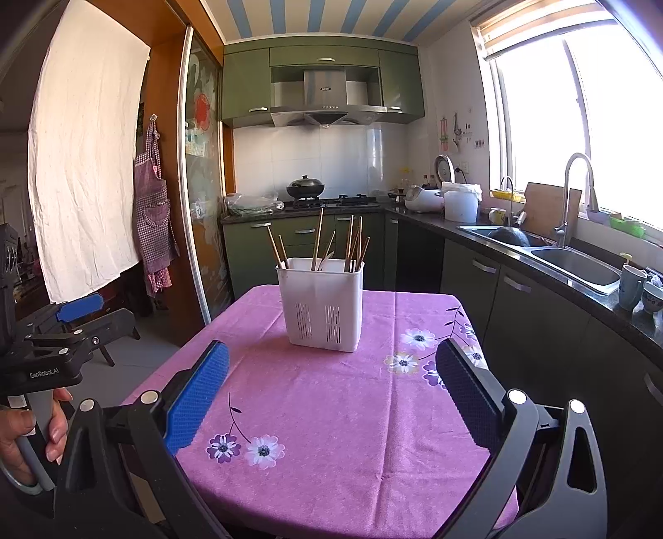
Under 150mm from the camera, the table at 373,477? No.
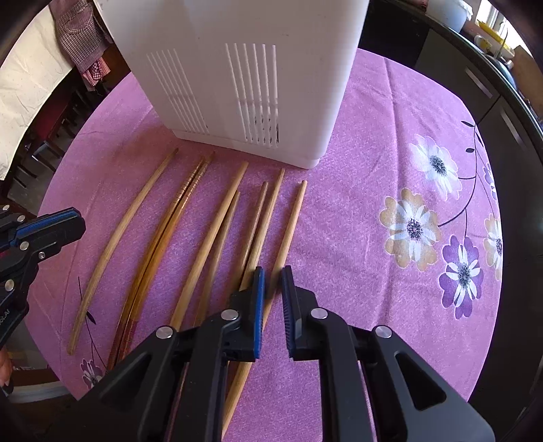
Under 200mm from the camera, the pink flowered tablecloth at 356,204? Yes.
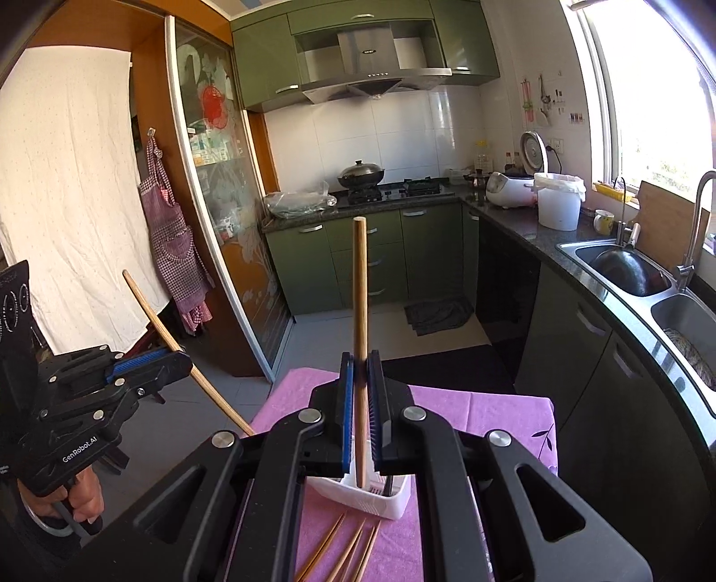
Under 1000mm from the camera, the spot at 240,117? No.
